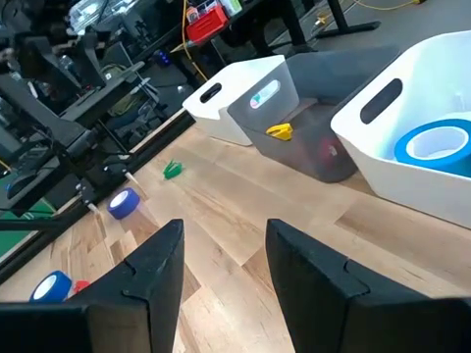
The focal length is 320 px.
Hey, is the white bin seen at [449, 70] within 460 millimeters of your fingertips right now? yes
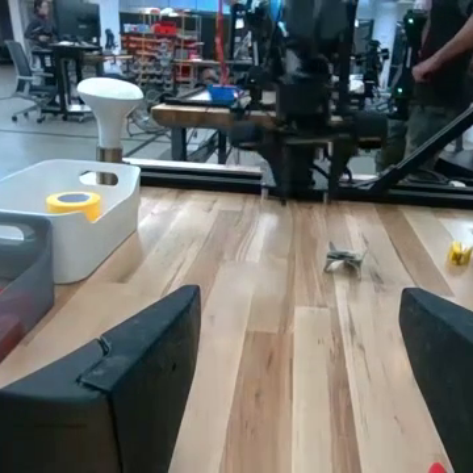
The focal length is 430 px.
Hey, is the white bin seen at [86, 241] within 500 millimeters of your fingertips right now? yes
